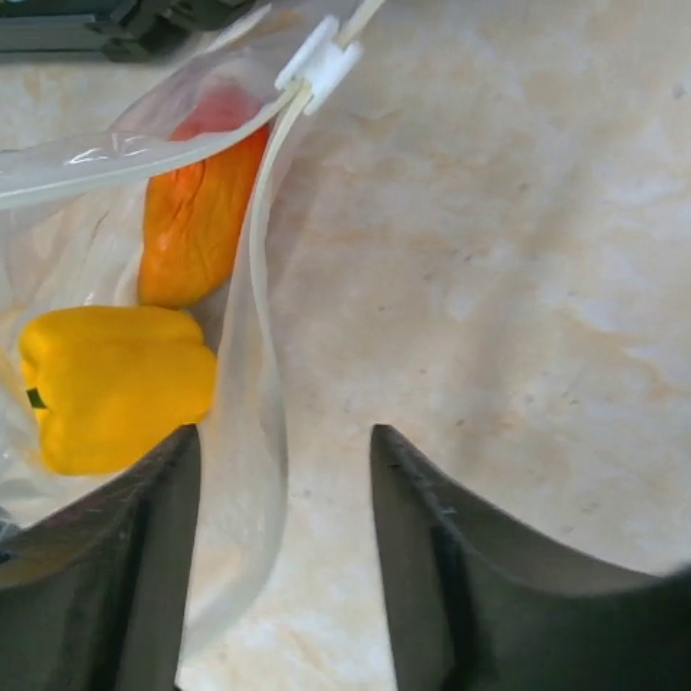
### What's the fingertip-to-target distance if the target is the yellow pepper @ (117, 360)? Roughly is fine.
around 13 cm

